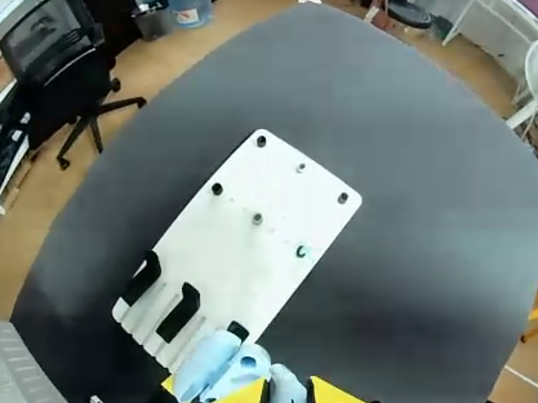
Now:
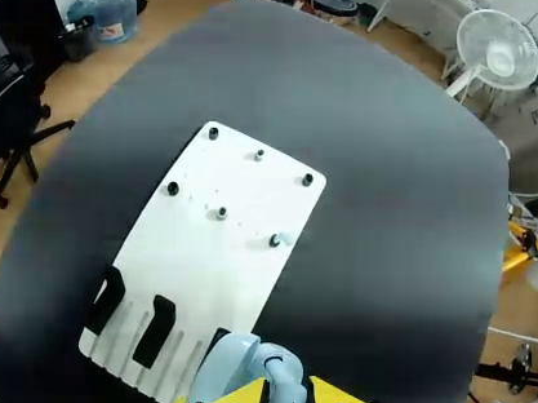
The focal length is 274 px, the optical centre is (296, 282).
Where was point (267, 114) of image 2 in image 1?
[316, 127]
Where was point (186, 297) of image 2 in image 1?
[213, 288]
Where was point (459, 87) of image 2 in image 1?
[524, 117]
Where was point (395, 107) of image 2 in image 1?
[446, 133]
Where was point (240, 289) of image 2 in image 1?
[262, 290]
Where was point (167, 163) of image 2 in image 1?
[215, 163]
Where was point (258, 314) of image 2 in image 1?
[275, 315]
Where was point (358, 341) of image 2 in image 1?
[362, 358]
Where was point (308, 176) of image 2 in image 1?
[344, 194]
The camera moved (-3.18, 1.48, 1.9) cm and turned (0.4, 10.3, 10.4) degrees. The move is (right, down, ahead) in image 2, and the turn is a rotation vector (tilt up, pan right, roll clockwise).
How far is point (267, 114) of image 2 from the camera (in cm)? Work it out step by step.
Same point in image 1: (316, 127)
Lens distortion: too large to triangulate
Depth by eye ~ 29.7 cm
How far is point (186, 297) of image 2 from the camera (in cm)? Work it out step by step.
Same point in image 1: (213, 288)
Lens distortion: too large to triangulate
Depth by eye ~ 24.9 cm
